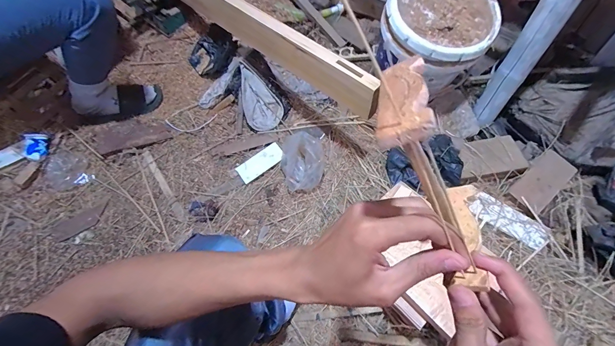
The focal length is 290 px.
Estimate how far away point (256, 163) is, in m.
0.947
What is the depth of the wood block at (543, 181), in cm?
89.1
